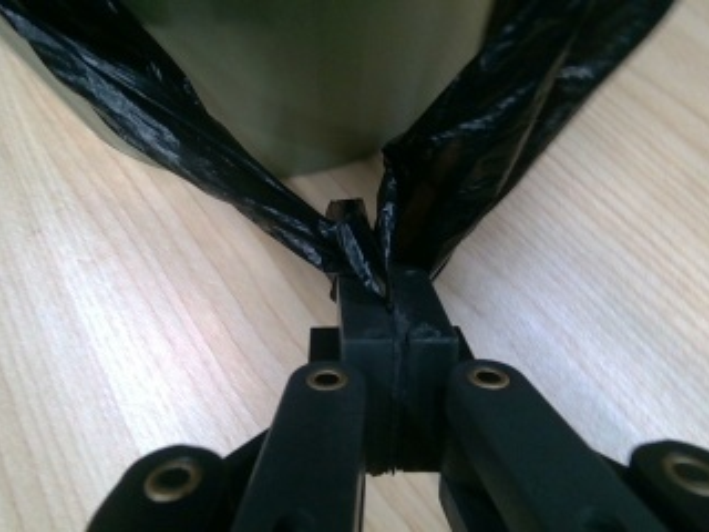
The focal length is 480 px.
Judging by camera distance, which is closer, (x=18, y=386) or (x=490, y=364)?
(x=490, y=364)

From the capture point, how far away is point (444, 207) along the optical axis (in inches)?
3.49

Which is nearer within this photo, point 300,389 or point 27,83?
point 300,389

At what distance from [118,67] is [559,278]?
115 mm

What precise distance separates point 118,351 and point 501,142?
10.8cm

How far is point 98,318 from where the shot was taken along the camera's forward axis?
130 mm

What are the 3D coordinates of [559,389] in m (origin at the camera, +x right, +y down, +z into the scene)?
(0.051, 0.031, 0.122)

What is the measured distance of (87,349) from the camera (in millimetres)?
127

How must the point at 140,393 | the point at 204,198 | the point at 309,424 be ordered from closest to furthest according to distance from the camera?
the point at 309,424 → the point at 140,393 → the point at 204,198

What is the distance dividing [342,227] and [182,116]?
1.31 inches

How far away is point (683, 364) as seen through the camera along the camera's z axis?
12.4cm

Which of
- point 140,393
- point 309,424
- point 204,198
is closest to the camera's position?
point 309,424

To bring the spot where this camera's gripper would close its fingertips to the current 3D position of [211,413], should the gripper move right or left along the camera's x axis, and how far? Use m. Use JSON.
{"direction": "left", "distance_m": 0.041}

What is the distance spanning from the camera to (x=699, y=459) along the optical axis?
2.23 inches

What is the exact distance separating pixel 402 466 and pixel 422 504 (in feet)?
0.131

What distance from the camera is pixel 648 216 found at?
5.51 inches

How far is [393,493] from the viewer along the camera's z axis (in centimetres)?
11.3

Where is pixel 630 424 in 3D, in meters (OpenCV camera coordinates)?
(0.067, 0.039, 0.119)

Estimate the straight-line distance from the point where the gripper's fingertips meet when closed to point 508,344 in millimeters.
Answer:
40

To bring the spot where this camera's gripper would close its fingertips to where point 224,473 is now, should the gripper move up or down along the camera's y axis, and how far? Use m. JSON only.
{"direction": "down", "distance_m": 0.018}

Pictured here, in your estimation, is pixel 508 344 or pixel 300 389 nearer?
pixel 300 389

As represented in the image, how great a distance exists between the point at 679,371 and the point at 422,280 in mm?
80

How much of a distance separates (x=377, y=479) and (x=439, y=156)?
77 millimetres

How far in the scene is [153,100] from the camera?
7.6 centimetres

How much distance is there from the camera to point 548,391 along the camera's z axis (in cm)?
12.2

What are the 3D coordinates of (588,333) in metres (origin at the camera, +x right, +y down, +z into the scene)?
(0.061, 0.018, 0.127)

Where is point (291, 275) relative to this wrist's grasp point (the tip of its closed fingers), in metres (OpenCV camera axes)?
(-0.023, -0.004, 0.021)
